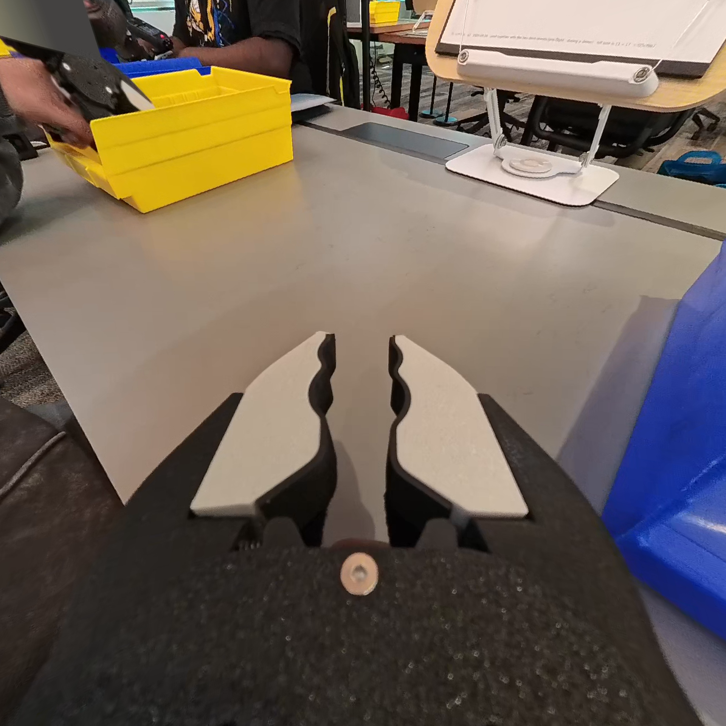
### What's the depth of the point at (695, 173) in this frame?
1557 millimeters

### What's the depth of the point at (180, 369) in this frame?
241 millimeters

### What's the depth of the point at (191, 0) in this frame?
1016 millimeters

### What's the depth of the point at (707, 127) in this frame?
2781 millimeters

